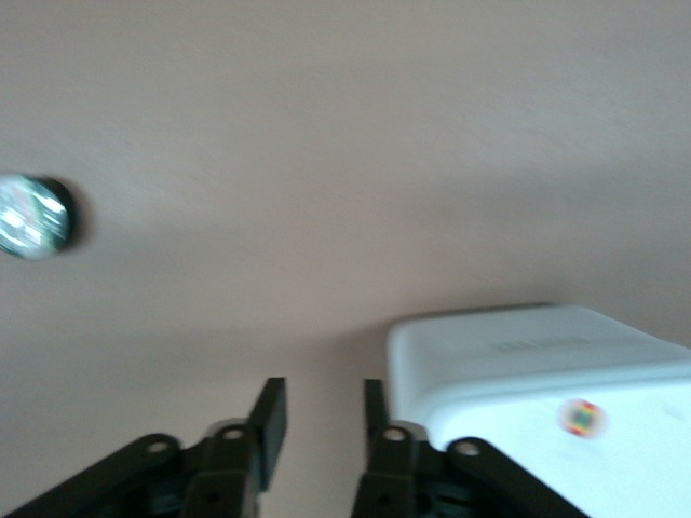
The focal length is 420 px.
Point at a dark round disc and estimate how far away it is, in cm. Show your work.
Pixel: (31, 216)
Edges: (39, 177), (39, 258)
Size in pixels = 258 - 177 = 81 px
Actual size ≈ 5.1 cm
Depth = focal length × actual size / size in pixels = 420 × 5.1 / 81 = 26.4 cm
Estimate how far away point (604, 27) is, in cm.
26.3
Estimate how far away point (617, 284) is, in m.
0.294
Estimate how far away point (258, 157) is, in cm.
27.3
